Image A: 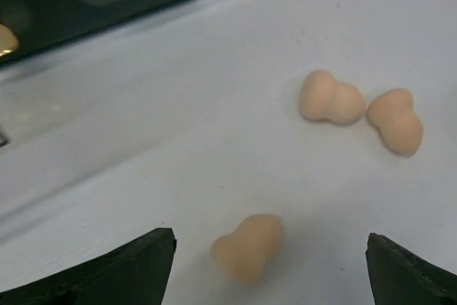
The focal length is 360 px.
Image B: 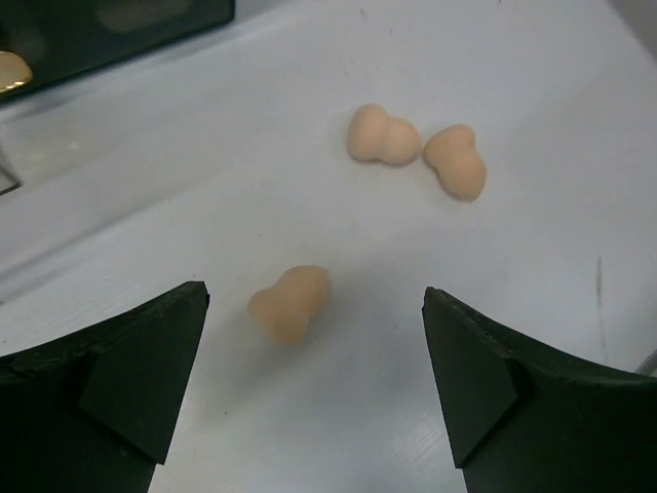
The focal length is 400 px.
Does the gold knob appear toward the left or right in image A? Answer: Left
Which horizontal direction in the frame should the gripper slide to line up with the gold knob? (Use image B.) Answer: Left
